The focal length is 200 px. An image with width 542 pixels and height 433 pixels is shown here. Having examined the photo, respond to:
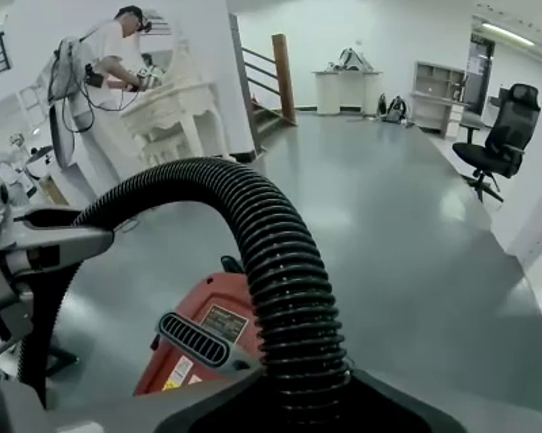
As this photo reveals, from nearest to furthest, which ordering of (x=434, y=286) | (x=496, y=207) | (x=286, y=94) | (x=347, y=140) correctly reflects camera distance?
(x=434, y=286)
(x=496, y=207)
(x=347, y=140)
(x=286, y=94)

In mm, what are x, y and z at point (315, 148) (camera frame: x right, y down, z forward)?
(430, -714, 2103)

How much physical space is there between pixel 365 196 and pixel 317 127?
199.8cm

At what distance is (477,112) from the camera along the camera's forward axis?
13.480ft

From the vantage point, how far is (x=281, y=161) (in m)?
1.905

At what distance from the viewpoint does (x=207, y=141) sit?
1942 millimetres

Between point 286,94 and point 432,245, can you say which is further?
point 286,94

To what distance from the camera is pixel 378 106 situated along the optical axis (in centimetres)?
297.5

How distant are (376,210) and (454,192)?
0.687 meters

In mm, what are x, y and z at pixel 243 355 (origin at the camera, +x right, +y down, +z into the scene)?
(-32, 131, 171)

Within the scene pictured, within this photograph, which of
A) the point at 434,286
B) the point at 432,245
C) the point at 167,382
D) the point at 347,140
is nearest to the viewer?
the point at 167,382

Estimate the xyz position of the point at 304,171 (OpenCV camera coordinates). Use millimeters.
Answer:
(256, -367, 1654)

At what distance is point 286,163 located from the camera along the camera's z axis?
1.857 meters

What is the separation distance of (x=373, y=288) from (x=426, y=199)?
0.813 metres

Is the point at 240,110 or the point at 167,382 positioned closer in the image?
the point at 167,382

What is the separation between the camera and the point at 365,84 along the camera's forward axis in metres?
3.255

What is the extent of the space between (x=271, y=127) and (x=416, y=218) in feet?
7.673

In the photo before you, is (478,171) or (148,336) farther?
(478,171)

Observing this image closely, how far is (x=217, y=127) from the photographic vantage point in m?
1.826

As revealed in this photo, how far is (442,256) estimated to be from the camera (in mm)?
704

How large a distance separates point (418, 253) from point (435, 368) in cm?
50.7

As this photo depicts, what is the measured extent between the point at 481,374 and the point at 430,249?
570 millimetres

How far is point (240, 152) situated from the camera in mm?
2002
